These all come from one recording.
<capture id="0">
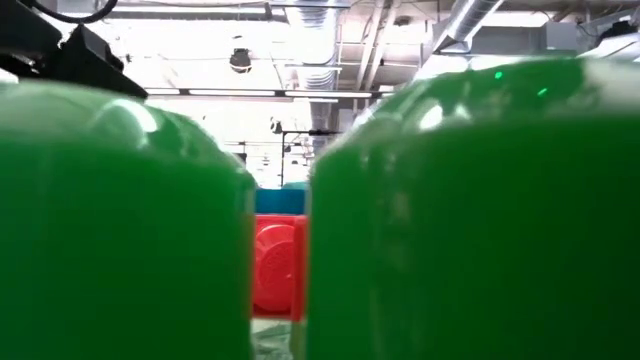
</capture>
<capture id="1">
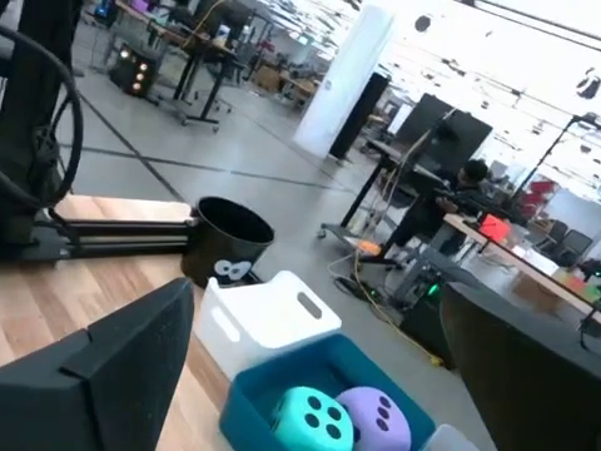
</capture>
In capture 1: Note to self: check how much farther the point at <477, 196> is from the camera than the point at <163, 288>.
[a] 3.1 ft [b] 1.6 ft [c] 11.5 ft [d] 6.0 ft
[c]
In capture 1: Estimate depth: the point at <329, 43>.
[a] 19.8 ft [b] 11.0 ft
[a]
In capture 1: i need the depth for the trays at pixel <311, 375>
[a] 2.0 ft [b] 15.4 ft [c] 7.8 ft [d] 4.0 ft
[a]
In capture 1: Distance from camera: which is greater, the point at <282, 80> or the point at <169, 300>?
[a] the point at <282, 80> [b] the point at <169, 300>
[a]
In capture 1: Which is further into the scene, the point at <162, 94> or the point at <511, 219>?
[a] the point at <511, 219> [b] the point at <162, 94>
[b]
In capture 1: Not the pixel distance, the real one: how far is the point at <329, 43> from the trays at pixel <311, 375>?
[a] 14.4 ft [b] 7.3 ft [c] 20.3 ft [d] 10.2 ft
[c]
